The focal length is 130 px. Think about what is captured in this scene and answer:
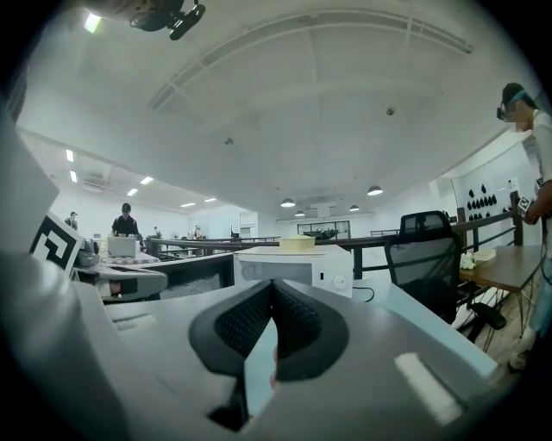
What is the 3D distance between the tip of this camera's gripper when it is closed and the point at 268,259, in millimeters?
428

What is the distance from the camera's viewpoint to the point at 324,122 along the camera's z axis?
108.80 inches

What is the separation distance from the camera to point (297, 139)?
3352mm

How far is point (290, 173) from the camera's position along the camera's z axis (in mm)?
4892

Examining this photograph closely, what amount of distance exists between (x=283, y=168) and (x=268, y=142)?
128.3 centimetres

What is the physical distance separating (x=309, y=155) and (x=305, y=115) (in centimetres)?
143.8

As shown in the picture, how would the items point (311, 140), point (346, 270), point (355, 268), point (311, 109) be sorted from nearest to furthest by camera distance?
point (346, 270), point (355, 268), point (311, 109), point (311, 140)

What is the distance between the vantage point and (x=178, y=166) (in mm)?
2847

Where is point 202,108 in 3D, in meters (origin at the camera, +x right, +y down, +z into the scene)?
(-1.650, -2.499, 2.229)

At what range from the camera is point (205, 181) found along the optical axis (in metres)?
3.684

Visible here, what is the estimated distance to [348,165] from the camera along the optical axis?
167.76 inches

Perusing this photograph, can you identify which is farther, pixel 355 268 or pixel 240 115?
pixel 240 115

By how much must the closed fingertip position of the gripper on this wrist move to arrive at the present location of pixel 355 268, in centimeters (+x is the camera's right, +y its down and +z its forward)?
(73.3, 40.4, 91.2)

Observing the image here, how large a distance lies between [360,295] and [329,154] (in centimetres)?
432.0

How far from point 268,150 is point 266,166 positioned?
2.552 feet

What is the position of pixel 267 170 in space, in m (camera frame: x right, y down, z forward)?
(-0.257, -1.744, 4.732)

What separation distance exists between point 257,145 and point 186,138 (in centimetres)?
196.8

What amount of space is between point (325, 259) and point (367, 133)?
4.263 metres

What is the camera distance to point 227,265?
1.708 ft

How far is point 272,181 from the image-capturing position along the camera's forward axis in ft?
17.599

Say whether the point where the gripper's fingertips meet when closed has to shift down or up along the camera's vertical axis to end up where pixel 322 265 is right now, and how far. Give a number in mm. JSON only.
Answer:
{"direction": "down", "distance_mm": 121}

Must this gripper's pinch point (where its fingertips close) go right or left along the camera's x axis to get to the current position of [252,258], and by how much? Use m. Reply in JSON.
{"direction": "left", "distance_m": 0.088}

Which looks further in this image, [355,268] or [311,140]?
[311,140]

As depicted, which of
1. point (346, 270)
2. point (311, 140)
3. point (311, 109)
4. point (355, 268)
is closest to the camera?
point (346, 270)

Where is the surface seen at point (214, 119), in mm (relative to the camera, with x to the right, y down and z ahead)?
(-1480, -2414, 2594)

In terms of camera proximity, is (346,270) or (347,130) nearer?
(346,270)

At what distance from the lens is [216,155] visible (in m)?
3.573
